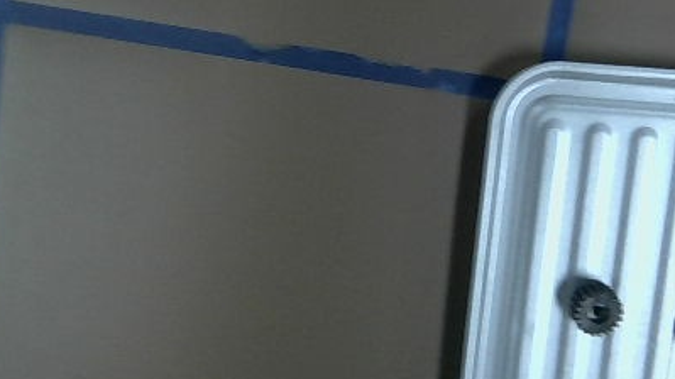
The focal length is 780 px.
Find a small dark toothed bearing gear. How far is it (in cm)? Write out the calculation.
Position in the image: (592, 305)
Edge pixels: (576, 288), (615, 327)
Apparent size = √((615 − 576)² + (327 − 288)²) = 55 px
Physical size ≈ 2.3 cm
Distance = focal length × physical size ÷ apparent size = 780 × 2.3 ÷ 55 = 32.6 cm
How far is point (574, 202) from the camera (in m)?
0.347
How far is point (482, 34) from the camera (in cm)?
33.9
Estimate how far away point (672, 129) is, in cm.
34.3
